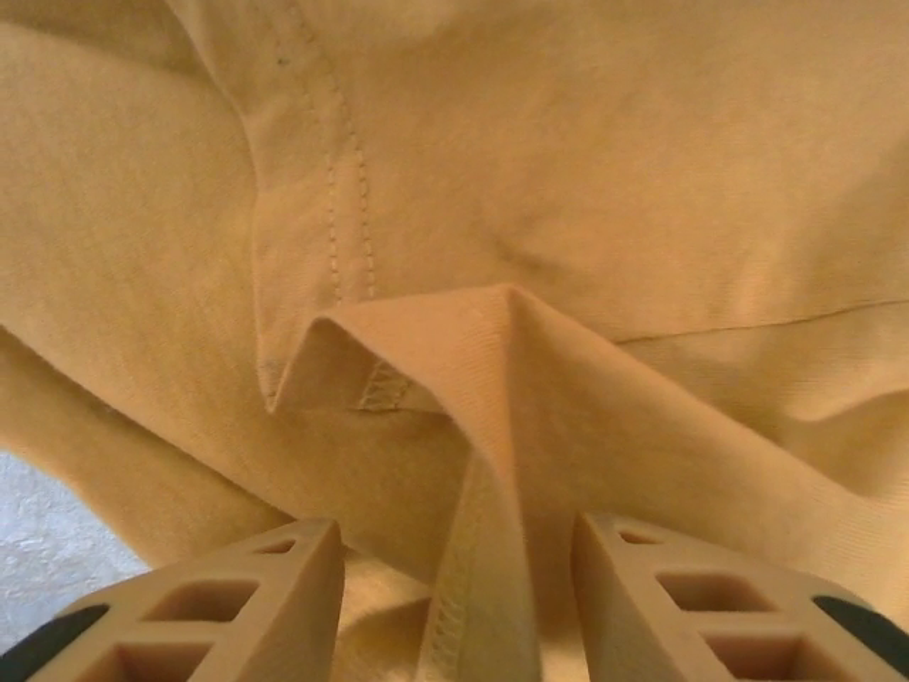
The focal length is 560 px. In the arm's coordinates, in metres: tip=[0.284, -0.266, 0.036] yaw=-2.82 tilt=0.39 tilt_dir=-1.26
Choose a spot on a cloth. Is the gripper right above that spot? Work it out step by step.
Cloth: at (449, 277)
Spot straight below the gripper: (453, 539)
Error right in the image ≈ -0.001 m
Error up in the image ≈ 0.045 m
Image right, in the arm's axes = (cos(yaw), sin(yaw)) = (cos(-2.82), sin(-2.82)) = (-0.949, -0.316)
Image up, in the arm's axes = (-sin(yaw), cos(yaw)) = (0.316, -0.949)
Move = error right * image right + error up * image up = -0.001 * (-0.949, -0.316) + 0.045 * (0.316, -0.949) = (0.015, -0.042) m
Goal = tip + move = (0.284, -0.266) + (0.015, -0.042) = (0.299, -0.308) m
Distance to move = sqrt(0.015^2 + (-0.042)^2) = 0.045 m
Lined up (within 0.02 m)? 0.045 >= 0.02, so no
